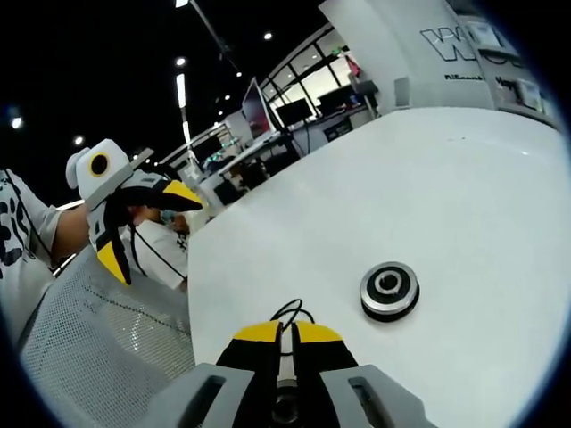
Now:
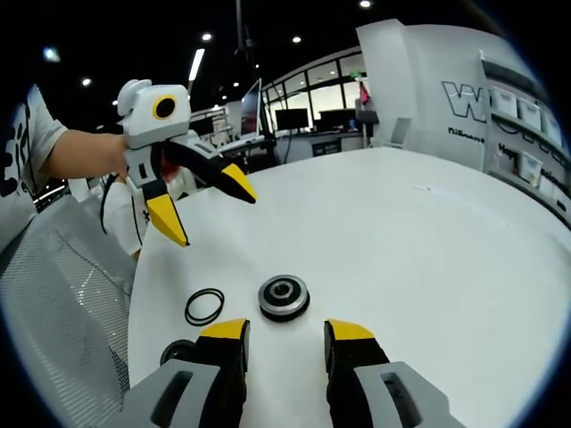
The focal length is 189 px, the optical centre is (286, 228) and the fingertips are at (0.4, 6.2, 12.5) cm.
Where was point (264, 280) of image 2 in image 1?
[361, 275]
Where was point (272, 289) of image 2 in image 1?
[377, 283]
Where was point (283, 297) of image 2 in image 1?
[391, 291]
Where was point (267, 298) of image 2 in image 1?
[372, 295]
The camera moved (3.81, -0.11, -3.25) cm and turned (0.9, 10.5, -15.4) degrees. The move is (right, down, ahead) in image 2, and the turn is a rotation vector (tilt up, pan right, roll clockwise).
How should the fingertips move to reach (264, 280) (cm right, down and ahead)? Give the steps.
Match in image 1: (361, 275)
Lens distortion: too large to triangulate
Depth ~ 18.9 cm
Right of the camera ~ -2.3 cm
Down from the camera ~ 5.4 cm
From the fingertips = (right, down, depth) - fingertips = (-2.3, 5.4, 18.9) - (0.4, 6.2, 12.5) = (-2.7, -0.8, 6.4) cm
If I closed now, would that point be between the fingertips? no
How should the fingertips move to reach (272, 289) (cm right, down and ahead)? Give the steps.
Match in image 1: (377, 283)
Lens distortion: too large to triangulate
Depth ~ 15.2 cm
Right of the camera ~ -1.2 cm
Down from the camera ~ 5.1 cm
From the fingertips = (right, down, depth) - fingertips = (-1.2, 5.1, 15.2) - (0.4, 6.2, 12.5) = (-1.6, -1.1, 2.7) cm
If I closed now, would that point be between the fingertips? no
